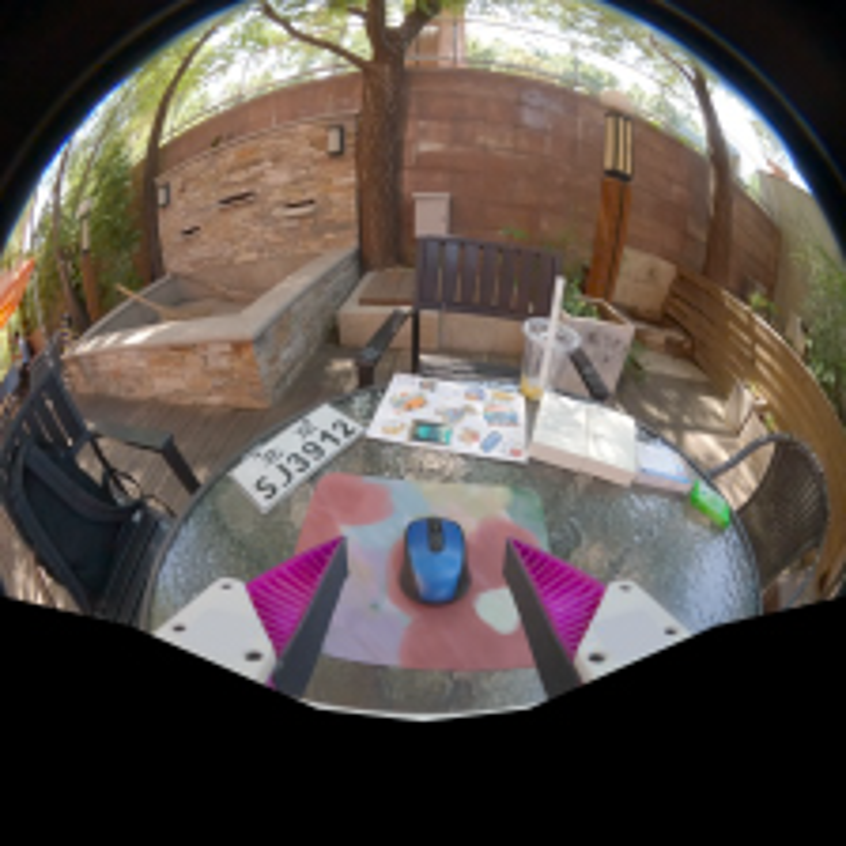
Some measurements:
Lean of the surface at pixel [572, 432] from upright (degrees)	89
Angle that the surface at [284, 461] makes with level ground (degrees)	1
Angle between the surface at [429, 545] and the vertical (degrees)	76
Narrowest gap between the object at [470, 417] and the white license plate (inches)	0.4
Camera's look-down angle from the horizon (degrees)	42
